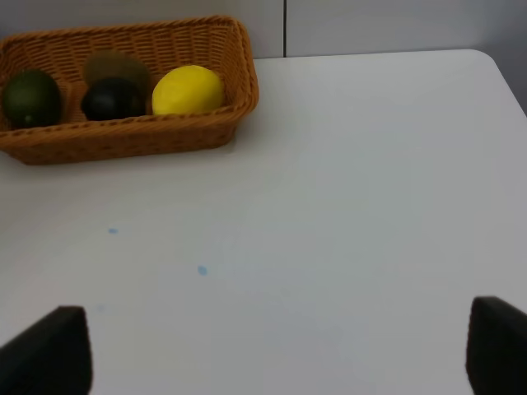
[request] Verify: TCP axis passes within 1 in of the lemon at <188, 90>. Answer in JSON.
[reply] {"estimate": false}
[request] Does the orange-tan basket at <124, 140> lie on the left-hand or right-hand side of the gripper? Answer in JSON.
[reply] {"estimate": "left"}
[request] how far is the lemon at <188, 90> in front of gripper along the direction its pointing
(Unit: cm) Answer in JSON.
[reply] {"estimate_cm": 42.2}
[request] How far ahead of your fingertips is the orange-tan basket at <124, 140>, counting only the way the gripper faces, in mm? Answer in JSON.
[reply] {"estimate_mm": 397}
